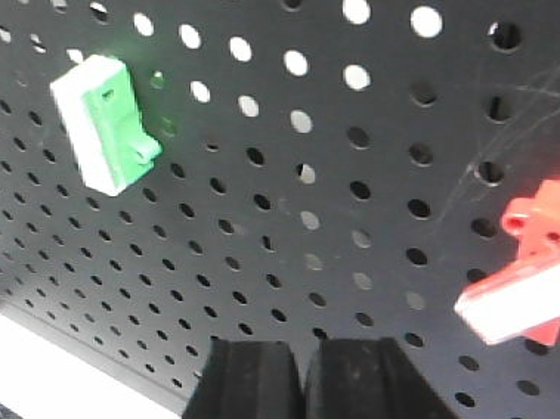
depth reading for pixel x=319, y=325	0.237 m
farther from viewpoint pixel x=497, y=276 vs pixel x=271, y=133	pixel x=271, y=133
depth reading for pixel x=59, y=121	0.259 m
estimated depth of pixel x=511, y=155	0.163 m
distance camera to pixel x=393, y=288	0.208 m
